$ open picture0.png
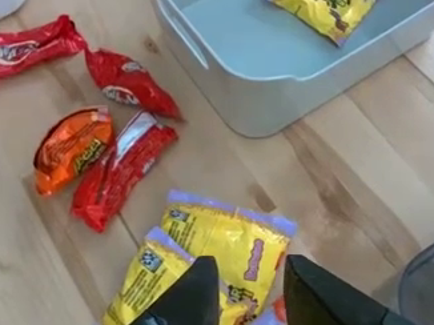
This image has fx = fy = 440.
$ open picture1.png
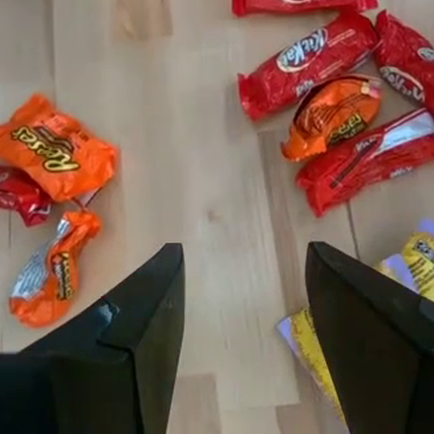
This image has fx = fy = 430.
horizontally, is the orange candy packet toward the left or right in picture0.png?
left
